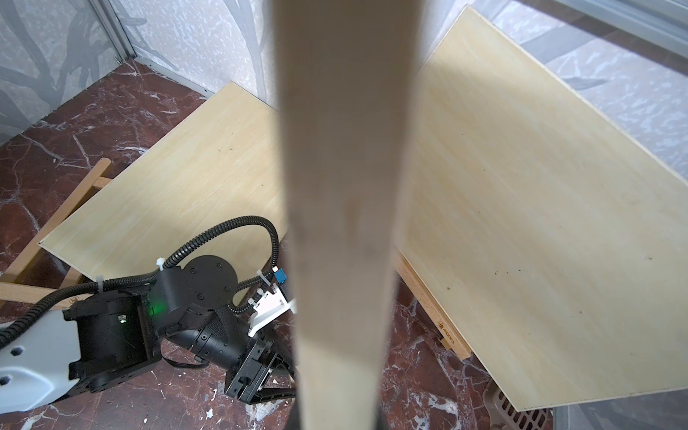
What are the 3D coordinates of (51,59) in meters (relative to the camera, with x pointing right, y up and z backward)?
(-0.632, 0.312, -0.516)

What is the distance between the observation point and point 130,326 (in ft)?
0.802

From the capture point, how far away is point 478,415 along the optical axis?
0.421 m

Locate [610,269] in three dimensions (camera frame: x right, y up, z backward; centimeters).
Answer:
(30.3, -5.8, -29.9)

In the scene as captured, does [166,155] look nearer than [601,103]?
No

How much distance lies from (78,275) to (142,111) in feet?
1.157

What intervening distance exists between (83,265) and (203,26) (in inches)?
18.33

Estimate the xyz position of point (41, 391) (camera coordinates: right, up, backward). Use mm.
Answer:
(-231, -126, -180)

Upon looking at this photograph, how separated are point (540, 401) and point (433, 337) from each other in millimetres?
156

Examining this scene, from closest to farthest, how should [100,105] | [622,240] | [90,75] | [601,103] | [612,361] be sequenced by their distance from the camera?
[622,240] < [612,361] < [601,103] < [100,105] < [90,75]

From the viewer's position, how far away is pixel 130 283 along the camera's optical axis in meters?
0.262

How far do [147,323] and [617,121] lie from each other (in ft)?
2.085

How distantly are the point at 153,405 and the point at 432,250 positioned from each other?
0.470m

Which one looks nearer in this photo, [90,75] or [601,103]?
[601,103]

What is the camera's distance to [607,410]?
45.1 cm

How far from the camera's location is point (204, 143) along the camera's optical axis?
0.504 metres

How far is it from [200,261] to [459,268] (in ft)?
1.202

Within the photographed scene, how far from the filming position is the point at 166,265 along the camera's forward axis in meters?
0.246

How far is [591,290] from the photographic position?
12.28 inches

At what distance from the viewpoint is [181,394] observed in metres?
0.352

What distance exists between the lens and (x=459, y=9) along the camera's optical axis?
0.337 meters

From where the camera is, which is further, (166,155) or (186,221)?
(166,155)

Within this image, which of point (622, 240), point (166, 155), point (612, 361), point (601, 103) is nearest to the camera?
point (622, 240)
